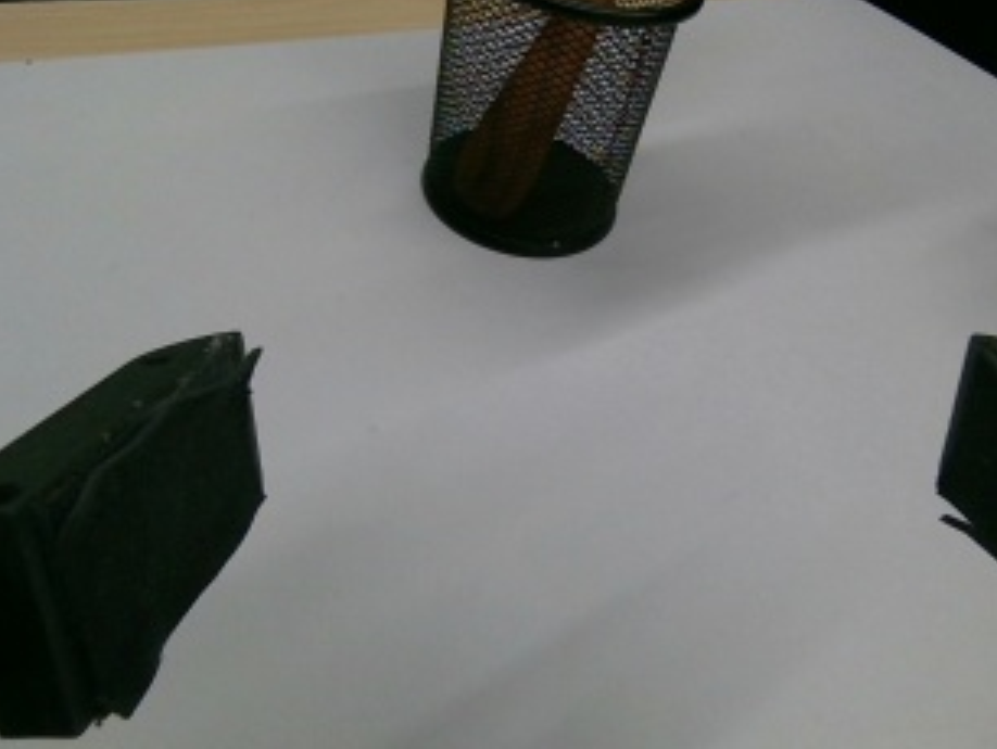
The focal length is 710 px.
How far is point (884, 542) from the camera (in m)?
0.223
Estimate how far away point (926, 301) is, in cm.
31.7
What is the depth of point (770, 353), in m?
0.271
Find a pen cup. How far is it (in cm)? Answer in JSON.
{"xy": [552, 56], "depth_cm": 21.8}
